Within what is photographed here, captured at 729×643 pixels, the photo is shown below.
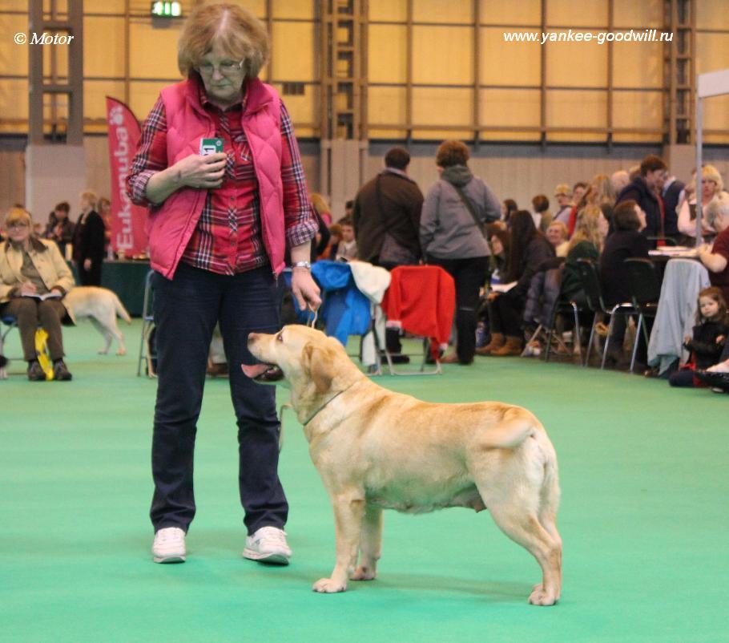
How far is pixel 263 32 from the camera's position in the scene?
3504 millimetres

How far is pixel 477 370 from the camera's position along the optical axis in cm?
981

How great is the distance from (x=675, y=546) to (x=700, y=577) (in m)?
0.40

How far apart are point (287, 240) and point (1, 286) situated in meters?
5.80

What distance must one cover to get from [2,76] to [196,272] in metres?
20.6

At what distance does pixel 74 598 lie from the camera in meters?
3.21

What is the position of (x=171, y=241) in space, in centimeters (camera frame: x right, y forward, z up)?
(-55, 350, 22)

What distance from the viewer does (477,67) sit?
23.5 metres

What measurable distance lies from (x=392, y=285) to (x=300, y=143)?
47.7 feet

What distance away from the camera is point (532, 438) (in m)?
3.04

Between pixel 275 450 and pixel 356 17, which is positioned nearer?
pixel 275 450

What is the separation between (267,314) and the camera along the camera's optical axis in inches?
144

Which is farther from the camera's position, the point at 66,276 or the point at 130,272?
the point at 130,272

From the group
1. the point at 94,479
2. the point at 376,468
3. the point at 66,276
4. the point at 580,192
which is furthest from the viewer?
the point at 580,192

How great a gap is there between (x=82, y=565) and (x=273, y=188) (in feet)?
3.98

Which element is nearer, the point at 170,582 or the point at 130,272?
the point at 170,582

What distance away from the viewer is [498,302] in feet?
36.9

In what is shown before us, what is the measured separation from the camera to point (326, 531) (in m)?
4.04

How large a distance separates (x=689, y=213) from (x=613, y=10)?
47.5ft

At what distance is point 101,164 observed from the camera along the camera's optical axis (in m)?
22.9

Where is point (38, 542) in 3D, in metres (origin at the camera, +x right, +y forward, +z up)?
(-1.02, 3.87, -0.69)

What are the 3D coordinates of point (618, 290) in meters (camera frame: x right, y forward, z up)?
(1.98, 9.71, 0.24)

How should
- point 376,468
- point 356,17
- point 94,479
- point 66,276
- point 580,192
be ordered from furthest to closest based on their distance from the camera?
point 356,17 → point 580,192 → point 66,276 → point 94,479 → point 376,468
